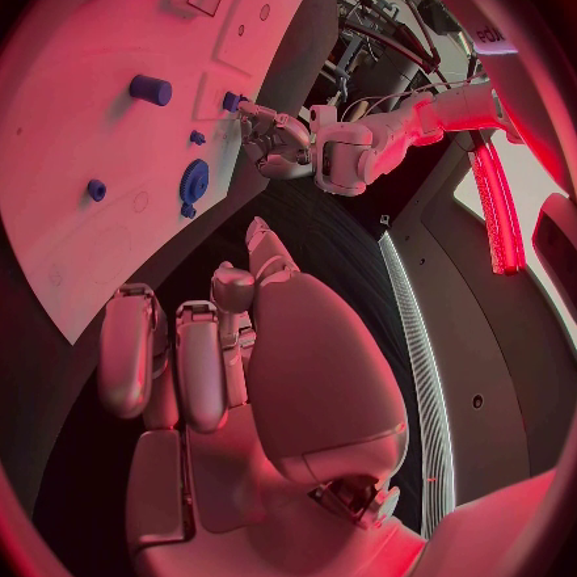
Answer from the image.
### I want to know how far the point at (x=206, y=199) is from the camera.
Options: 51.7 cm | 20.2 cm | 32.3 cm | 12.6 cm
32.3 cm

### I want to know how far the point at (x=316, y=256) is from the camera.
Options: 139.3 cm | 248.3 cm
139.3 cm

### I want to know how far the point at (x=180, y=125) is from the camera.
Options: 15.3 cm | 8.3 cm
15.3 cm

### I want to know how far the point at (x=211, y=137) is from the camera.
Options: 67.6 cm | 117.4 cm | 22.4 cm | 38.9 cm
22.4 cm

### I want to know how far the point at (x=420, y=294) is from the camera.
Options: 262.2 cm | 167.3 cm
167.3 cm

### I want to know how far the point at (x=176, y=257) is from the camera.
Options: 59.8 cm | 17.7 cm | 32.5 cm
32.5 cm

